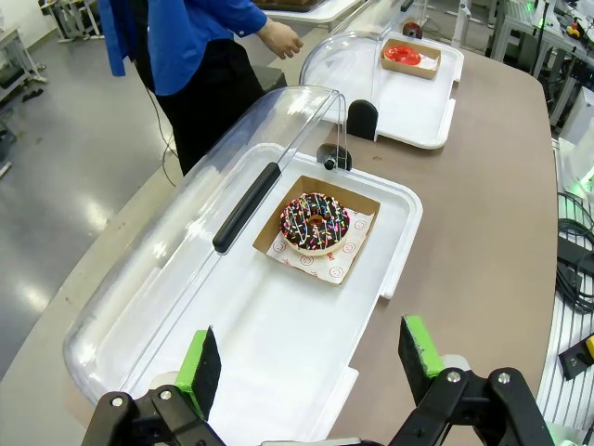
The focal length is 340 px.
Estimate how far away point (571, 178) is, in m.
0.690
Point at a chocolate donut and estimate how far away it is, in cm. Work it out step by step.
Pixel: (314, 220)
Endpoints: (290, 203), (338, 245)
Size in pixels = √((338 − 290)² + (245 − 203)²) = 64 px
Real size ≈ 8.8 cm
Distance from the camera = focal length × real size ÷ size in pixels = 340 × 8.8 ÷ 64 = 46.8 cm
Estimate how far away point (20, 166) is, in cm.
202.4
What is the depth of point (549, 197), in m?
0.501
